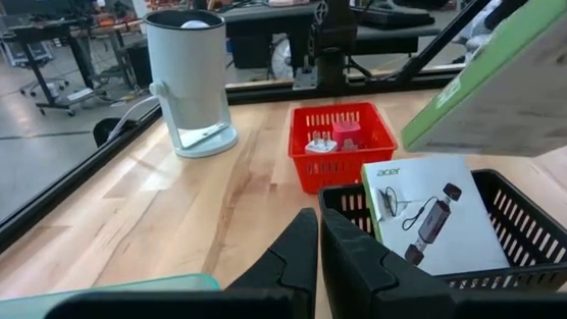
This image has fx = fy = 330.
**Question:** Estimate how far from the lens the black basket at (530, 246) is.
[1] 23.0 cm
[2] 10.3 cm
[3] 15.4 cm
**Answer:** 1

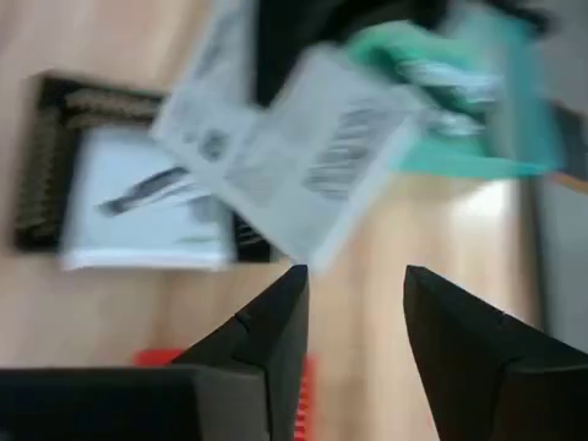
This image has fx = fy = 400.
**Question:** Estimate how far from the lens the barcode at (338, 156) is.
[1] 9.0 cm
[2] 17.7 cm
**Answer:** 2

